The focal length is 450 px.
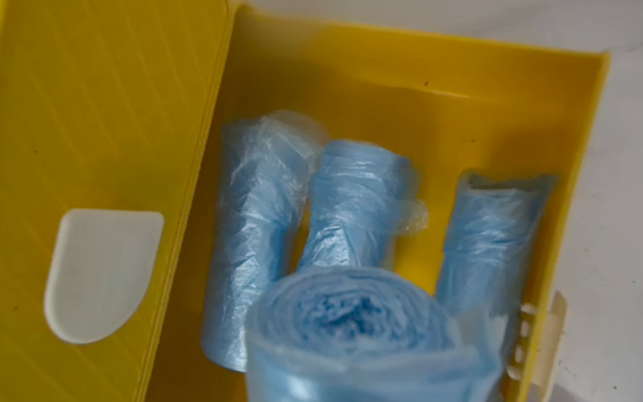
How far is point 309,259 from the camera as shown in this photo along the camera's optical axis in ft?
0.621

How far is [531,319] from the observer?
155 millimetres

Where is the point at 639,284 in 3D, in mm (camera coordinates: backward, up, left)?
(-234, -42, -172)

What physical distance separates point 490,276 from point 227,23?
0.131m

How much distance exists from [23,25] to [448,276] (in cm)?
15.3

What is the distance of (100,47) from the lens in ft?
0.416

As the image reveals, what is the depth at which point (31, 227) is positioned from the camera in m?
0.123

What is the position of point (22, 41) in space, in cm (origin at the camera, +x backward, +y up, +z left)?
(-11.0, 3.5, 7.0)

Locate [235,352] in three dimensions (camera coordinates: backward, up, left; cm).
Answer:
(-20.2, -6.2, 3.7)

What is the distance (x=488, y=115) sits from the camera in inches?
7.85

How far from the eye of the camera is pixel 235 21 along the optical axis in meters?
0.185

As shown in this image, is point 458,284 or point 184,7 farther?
point 458,284

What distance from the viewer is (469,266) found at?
0.172m

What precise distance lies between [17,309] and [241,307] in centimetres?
8.9

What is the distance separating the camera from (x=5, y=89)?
11.0 centimetres

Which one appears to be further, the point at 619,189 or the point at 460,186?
the point at 619,189

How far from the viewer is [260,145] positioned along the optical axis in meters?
0.192

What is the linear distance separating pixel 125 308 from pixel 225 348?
2.63 inches

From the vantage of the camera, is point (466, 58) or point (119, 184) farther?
point (466, 58)

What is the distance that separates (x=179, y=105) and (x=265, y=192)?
5.3 centimetres

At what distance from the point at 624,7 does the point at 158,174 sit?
262 millimetres

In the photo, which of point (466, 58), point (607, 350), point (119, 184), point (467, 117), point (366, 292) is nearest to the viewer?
point (366, 292)

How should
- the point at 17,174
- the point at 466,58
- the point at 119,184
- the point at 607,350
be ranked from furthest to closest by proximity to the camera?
the point at 607,350 > the point at 466,58 > the point at 119,184 > the point at 17,174
